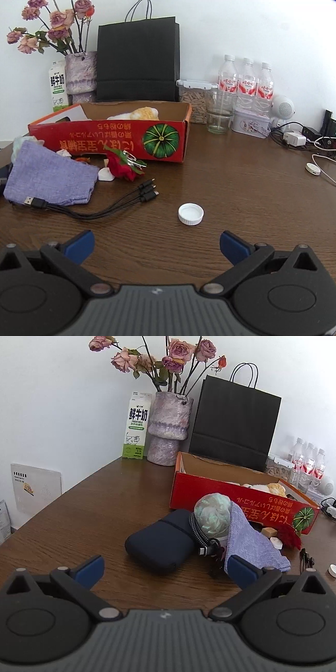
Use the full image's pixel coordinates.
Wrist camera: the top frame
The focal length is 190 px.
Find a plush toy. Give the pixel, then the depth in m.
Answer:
(142, 113), 0.358 m

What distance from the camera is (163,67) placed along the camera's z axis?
1.613 feet

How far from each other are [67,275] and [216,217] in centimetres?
20.2

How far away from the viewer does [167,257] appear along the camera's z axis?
178 mm

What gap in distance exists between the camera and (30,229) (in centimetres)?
18.9

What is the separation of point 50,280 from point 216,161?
0.344 m

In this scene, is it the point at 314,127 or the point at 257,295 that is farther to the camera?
the point at 314,127

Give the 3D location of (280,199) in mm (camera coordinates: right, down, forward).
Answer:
(178, 46, 264)

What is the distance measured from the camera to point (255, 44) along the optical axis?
491 millimetres

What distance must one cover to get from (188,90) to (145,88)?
12.8 cm

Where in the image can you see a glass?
(220, 110)

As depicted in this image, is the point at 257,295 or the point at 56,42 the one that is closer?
the point at 257,295

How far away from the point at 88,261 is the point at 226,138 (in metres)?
0.422

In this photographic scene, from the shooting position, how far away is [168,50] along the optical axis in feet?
1.517

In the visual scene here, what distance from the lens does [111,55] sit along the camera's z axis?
0.503 m

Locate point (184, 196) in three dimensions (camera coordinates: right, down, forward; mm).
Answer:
(24, 39, 264)

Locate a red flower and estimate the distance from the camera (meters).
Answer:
(122,167), 0.267 meters

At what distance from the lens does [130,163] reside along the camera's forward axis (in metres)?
0.282

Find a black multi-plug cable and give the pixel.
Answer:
(148,196)

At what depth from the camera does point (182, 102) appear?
487 millimetres

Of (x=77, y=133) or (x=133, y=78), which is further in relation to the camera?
(x=133, y=78)

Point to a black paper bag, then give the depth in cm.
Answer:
(137, 59), 49.9 cm

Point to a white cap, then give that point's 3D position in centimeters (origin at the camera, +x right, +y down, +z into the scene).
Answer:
(190, 213), at (2.7, 5.3, 22.4)
